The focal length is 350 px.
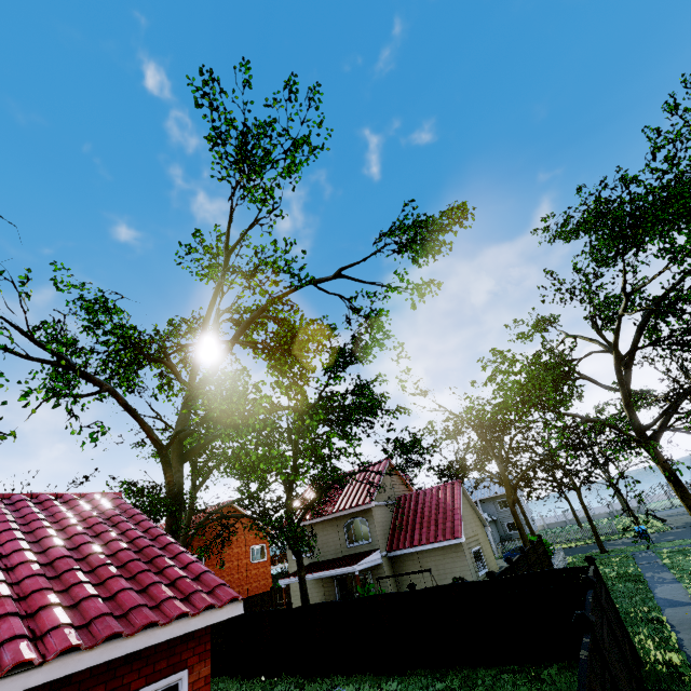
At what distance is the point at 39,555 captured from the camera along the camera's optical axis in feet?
21.9

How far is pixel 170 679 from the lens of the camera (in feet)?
19.6

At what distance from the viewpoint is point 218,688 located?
580 inches

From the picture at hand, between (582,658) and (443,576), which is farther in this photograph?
(443,576)

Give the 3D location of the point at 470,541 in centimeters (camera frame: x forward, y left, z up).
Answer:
(2205, -796, -1250)

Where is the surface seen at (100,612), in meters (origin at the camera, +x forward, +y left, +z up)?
(5.43, 3.84, -4.20)

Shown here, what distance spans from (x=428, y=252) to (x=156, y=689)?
23.3 meters

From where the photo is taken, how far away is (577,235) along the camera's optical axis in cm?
3644

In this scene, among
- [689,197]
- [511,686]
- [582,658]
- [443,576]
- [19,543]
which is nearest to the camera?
[582,658]

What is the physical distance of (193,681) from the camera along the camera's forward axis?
6273mm

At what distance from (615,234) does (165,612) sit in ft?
47.5

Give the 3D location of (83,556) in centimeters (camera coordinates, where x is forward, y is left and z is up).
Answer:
(695, 527, -425)

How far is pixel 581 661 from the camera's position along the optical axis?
4445mm

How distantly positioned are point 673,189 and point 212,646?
84.8ft

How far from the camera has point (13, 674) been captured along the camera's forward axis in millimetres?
4254

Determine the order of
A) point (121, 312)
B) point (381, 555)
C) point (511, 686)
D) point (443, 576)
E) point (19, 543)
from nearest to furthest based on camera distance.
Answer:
point (19, 543), point (511, 686), point (121, 312), point (443, 576), point (381, 555)

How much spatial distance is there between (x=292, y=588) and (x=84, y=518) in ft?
70.0

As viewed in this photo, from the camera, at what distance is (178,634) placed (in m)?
5.86

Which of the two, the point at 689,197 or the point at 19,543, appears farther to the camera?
the point at 689,197

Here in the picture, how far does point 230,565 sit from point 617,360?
108ft

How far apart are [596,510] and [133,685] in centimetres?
9393

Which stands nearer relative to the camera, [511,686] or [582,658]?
[582,658]

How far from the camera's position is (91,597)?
5.75 m
